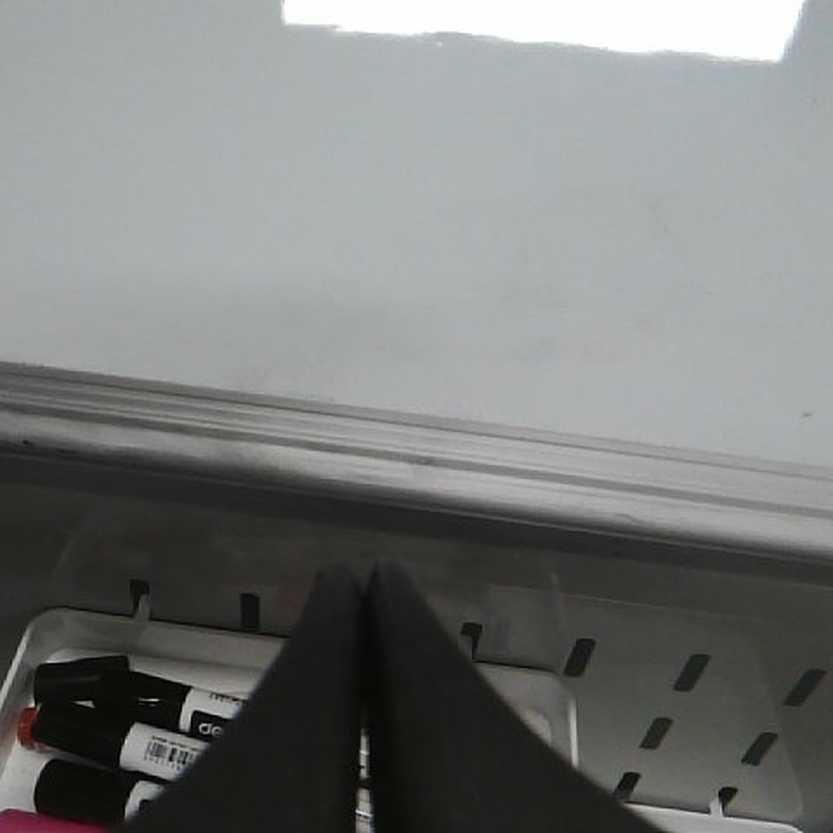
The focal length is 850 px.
The marker at [108, 738] — left of the gripper or not? Return a boolean.
Answer:
True
From the camera, how far is the marker at [108, 738]? Measure in cm. Roughly is fine.
Answer:
28 cm.
